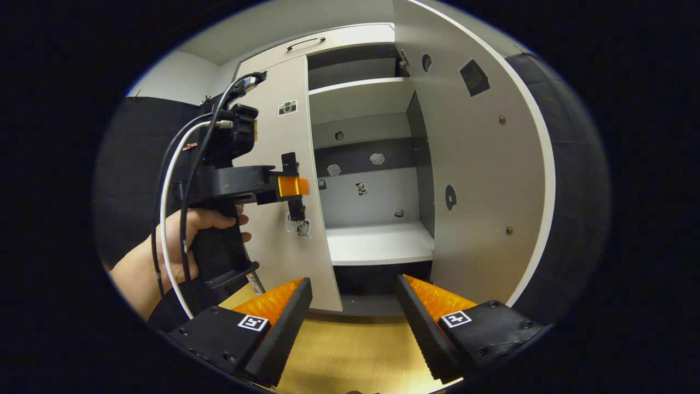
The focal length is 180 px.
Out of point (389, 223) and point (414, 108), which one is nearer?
point (414, 108)

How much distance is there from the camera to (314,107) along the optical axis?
0.406m

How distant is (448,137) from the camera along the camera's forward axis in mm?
194

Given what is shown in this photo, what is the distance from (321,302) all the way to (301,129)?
449 mm

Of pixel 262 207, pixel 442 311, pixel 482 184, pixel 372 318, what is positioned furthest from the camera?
pixel 372 318

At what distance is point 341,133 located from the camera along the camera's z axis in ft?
1.800

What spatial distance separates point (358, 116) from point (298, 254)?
1.651 feet

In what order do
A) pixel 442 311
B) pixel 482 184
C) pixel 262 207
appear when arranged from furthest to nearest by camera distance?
1. pixel 262 207
2. pixel 482 184
3. pixel 442 311

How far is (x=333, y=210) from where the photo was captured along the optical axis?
60.8cm

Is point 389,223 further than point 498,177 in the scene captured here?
Yes

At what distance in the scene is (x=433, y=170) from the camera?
11.34 inches

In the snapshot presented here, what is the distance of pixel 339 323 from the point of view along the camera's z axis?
1.408ft

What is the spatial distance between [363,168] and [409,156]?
15.8cm

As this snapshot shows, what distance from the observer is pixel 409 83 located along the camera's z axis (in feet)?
0.982

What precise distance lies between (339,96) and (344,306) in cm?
63.5

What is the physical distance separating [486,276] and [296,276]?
1.175 ft

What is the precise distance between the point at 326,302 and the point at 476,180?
1.399 ft

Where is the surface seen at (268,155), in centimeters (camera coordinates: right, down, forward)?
(-15.5, -9.9, 29.3)

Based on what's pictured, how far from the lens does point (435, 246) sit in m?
0.310

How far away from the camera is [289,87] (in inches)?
10.40

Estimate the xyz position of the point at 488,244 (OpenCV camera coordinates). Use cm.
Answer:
(12.8, 4.6, 12.1)

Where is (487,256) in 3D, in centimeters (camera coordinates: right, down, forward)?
(12.9, 5.9, 11.9)

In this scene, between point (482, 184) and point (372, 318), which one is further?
point (372, 318)
